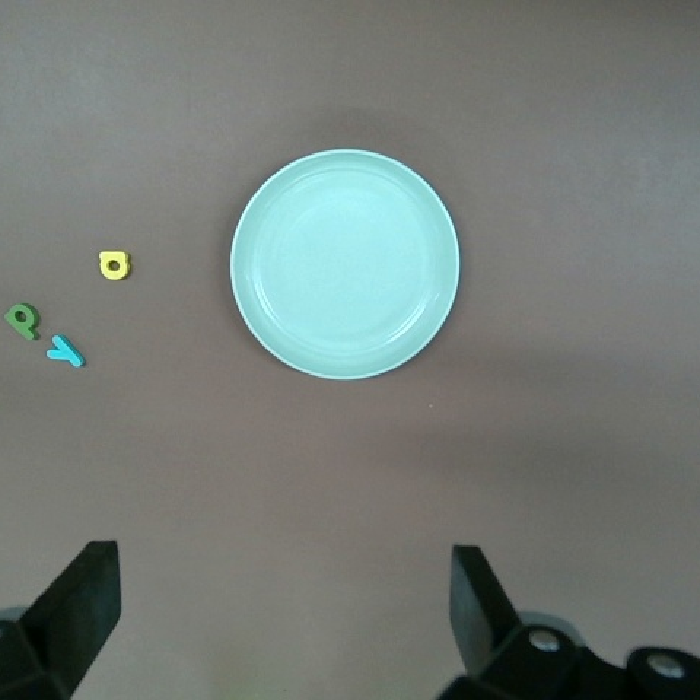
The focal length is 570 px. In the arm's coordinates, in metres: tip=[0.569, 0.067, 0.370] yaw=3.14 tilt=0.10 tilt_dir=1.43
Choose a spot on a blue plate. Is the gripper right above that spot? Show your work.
Blue plate: at (344, 261)
Spot straight below the gripper: (317, 332)
Error right in the image ≈ 0.026 m
Error up in the image ≈ 0.064 m
Image right, in the arm's axes = (cos(yaw), sin(yaw)) = (cos(3.14), sin(3.14)) = (-1.000, 0.002)
Image up, in the arm's axes = (-sin(yaw), cos(yaw)) = (-0.002, -1.000)
Move = error right × image right + error up × image up = 0.026 × (-1.000, 0.002) + 0.064 × (-0.002, -1.000) = (-0.026, -0.064) m
Target = tip + move = (0.569, 0.067) + (-0.026, -0.064) = (0.543, 0.003) m
Length of the move = √((-0.026)² + (-0.064)²) = 0.069 m
Lined up (within 0.02 m)? 0.069 ≥ 0.02, so no
